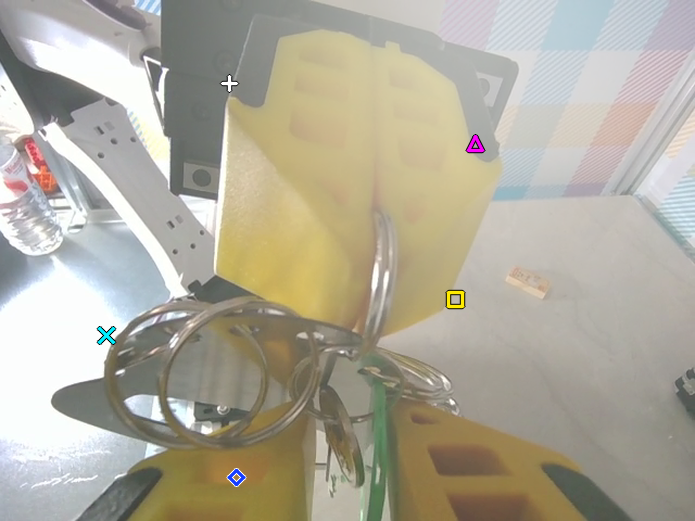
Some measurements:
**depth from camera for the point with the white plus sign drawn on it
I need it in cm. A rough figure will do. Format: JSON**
{"answer_cm": 12}

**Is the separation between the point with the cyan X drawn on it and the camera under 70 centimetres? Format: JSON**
{"answer": true}

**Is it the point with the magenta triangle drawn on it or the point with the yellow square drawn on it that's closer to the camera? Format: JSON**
{"answer": "point with the magenta triangle drawn on it"}

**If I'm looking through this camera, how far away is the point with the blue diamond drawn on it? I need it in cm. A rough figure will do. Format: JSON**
{"answer_cm": 7}

